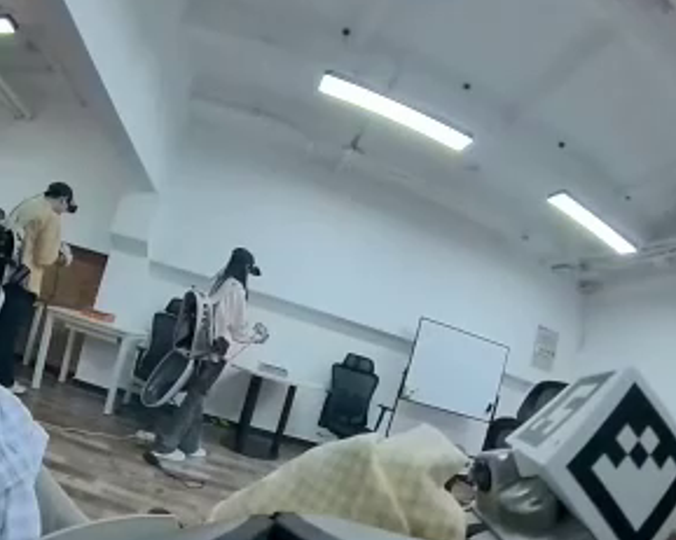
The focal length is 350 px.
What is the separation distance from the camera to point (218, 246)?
3183 mm

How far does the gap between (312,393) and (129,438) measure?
5.519 ft

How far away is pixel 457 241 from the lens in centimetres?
395.8

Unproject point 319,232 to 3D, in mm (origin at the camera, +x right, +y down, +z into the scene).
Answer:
(-177, -367, 3494)

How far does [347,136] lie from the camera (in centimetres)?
339.4

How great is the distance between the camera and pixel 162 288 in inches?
116.81

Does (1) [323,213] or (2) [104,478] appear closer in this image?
(2) [104,478]

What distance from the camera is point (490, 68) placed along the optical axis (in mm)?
2501

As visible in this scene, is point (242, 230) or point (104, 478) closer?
point (104, 478)

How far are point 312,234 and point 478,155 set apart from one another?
1736 millimetres

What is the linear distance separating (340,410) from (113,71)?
3.07m

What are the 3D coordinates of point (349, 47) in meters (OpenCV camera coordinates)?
(0.131, -1.675, 2.588)

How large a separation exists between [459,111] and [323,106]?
3.718 feet

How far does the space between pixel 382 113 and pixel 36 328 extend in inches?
137.80

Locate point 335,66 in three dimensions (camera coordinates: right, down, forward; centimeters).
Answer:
(2.2, -161.6, 275.2)

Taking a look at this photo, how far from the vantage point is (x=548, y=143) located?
2971 mm

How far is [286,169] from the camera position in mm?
3520

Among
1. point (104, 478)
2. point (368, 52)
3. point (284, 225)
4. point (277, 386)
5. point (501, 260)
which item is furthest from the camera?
point (501, 260)

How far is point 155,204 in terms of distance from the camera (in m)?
2.93

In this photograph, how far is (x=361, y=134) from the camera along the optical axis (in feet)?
10.45

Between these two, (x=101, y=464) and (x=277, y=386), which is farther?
(x=277, y=386)

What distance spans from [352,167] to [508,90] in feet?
5.20

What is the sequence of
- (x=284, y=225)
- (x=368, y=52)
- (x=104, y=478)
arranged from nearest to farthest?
(x=104, y=478) → (x=368, y=52) → (x=284, y=225)
